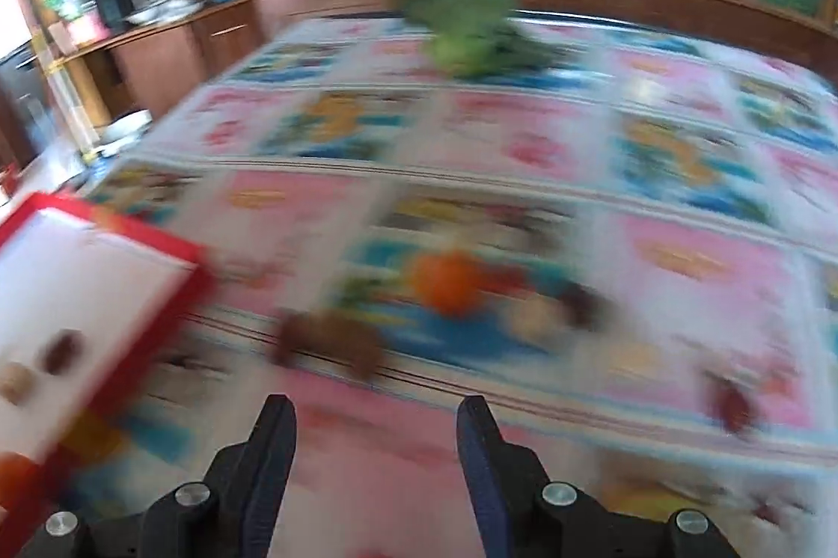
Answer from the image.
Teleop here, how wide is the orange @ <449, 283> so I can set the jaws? Approx. 34 mm.
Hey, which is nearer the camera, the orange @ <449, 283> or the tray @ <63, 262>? The orange.
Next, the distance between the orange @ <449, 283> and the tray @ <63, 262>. Approx. 297 mm.
